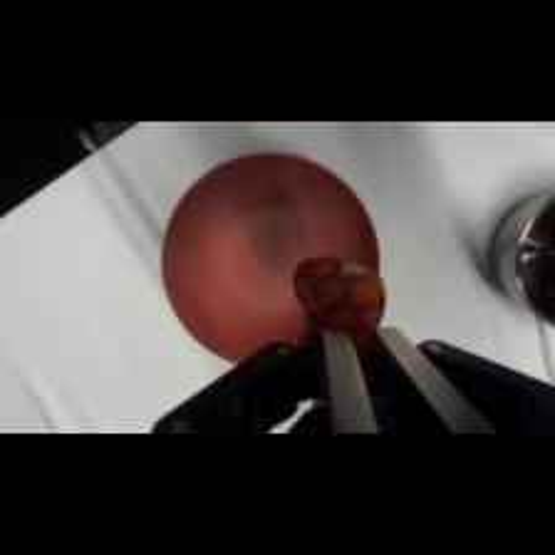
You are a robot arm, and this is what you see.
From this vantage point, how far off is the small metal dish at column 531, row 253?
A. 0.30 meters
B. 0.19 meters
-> A
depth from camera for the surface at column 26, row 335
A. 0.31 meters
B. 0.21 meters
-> A
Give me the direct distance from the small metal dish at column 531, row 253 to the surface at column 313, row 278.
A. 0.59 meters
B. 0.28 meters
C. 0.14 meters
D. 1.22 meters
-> B
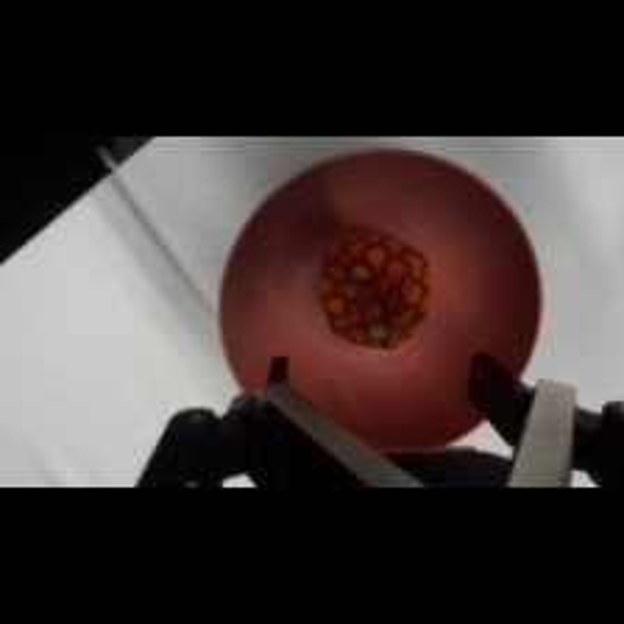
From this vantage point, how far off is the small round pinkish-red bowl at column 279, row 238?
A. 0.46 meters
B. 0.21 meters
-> B
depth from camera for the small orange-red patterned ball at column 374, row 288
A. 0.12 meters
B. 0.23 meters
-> B
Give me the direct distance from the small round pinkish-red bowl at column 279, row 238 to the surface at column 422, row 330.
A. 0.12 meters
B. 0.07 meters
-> A
